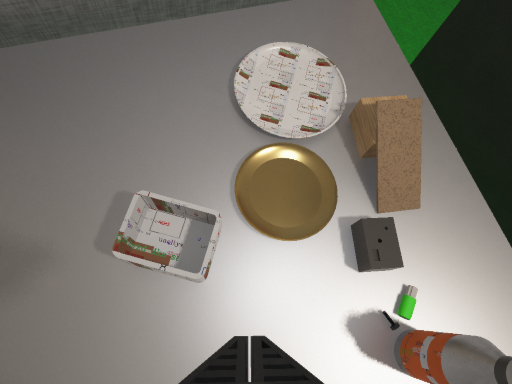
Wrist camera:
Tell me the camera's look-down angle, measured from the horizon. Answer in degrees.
70
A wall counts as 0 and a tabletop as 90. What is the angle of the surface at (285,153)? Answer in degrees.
73
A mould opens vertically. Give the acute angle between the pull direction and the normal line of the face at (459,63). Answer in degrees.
90
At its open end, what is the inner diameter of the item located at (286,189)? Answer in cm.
15
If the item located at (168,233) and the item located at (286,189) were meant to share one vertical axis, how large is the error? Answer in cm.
17
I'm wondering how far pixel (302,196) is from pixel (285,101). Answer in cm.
16
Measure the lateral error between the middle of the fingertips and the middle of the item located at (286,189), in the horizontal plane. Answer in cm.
19
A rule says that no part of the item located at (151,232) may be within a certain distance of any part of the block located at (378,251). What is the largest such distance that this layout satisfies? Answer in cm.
18
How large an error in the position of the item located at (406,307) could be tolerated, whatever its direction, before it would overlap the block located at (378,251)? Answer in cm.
3
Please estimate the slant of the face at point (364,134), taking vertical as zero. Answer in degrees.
0
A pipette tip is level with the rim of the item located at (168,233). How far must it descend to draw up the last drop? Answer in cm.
6
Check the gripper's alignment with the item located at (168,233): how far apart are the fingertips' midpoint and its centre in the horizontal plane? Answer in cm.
12
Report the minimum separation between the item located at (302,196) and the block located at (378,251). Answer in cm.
3
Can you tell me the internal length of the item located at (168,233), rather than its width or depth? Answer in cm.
10
